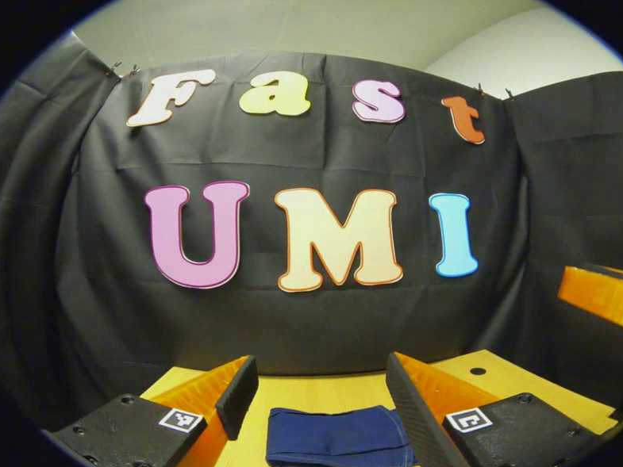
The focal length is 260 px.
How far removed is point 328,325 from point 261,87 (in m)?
0.826

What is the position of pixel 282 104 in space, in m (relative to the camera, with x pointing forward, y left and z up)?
(0.670, 0.092, 0.442)

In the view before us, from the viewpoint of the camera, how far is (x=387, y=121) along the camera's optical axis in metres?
0.708

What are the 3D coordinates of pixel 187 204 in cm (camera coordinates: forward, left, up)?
(60.3, 32.2, 9.1)

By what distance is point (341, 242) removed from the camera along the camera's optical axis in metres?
0.643

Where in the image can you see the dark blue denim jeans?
[338,439]

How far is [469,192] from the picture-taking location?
2.306ft

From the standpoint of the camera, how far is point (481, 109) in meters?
0.766

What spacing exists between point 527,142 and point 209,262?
1277mm

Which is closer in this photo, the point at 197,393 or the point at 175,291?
the point at 197,393

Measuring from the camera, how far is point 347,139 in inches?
26.82

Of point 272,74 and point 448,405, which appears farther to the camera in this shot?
point 272,74

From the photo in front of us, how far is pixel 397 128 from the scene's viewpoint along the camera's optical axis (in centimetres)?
70.2

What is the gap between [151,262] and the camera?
0.594 meters

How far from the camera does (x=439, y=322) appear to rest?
675 mm

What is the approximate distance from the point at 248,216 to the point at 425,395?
600mm

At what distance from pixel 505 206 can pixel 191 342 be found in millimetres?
1147
